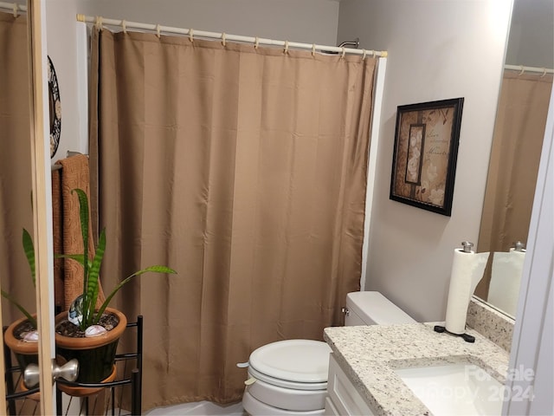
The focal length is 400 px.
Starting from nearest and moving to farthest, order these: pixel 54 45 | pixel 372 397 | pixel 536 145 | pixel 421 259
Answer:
pixel 372 397, pixel 536 145, pixel 54 45, pixel 421 259

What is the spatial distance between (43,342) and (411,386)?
39.9 inches

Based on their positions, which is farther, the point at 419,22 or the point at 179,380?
the point at 179,380

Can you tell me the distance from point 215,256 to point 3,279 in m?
1.52

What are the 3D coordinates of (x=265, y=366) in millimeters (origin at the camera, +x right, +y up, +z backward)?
(-53, -720, -1826)

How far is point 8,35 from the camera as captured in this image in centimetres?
67

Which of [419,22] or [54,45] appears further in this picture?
[419,22]

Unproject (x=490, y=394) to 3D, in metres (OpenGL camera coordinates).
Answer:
(0.63, -0.55, -1.18)

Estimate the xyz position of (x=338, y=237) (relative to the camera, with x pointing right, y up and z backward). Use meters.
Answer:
(0.35, -0.17, -2.27)

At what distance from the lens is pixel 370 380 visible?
3.63ft

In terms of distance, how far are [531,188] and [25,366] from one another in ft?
4.71

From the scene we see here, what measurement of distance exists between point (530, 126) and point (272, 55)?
4.09 feet

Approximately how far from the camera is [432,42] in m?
1.77

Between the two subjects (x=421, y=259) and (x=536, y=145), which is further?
(x=421, y=259)

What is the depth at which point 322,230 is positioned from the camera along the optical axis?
2.26 meters

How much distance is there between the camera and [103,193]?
77.1 inches

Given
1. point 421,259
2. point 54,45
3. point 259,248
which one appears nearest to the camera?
point 54,45

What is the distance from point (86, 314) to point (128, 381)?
24cm

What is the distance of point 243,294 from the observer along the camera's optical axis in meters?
2.19

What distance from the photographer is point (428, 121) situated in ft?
5.81

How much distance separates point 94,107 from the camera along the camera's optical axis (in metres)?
1.91

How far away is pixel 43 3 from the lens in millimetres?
855

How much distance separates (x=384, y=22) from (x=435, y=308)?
150cm
